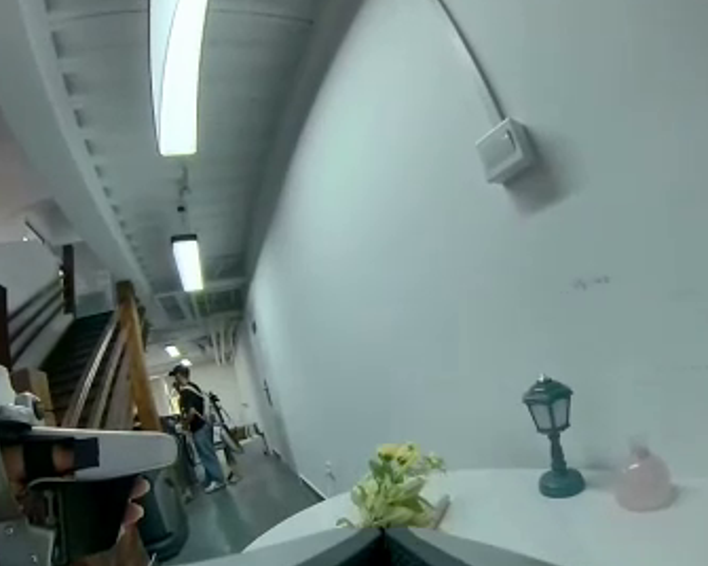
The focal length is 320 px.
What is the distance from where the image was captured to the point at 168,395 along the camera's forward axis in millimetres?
3840

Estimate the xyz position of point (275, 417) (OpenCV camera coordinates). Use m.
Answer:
(-0.878, 1.407, 3.185)

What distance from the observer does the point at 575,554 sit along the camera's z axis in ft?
0.71

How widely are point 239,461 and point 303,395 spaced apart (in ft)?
8.60

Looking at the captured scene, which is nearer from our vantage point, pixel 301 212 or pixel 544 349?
pixel 544 349

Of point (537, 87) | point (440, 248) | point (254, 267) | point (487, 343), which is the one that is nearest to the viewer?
point (537, 87)

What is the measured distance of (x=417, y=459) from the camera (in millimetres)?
447

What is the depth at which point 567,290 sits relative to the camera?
0.47 m

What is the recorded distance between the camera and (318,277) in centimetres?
152.7

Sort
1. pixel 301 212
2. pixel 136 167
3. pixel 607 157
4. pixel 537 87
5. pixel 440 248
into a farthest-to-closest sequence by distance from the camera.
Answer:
pixel 136 167
pixel 301 212
pixel 440 248
pixel 537 87
pixel 607 157

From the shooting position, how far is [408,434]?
920mm

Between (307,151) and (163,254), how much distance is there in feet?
7.56

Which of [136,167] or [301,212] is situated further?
[136,167]

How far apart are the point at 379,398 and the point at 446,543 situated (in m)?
1.06

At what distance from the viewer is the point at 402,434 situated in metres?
0.96

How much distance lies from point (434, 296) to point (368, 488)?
0.50 meters

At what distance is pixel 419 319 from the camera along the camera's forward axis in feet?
2.78

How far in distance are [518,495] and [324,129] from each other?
1409mm

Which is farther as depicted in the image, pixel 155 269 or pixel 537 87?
pixel 155 269

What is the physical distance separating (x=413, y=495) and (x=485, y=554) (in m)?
0.40

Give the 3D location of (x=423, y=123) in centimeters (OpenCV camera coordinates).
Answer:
(16.3, -40.4, 77.9)

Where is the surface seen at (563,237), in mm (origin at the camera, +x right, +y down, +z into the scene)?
(343, -91, 474)

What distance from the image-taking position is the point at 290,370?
2.28m
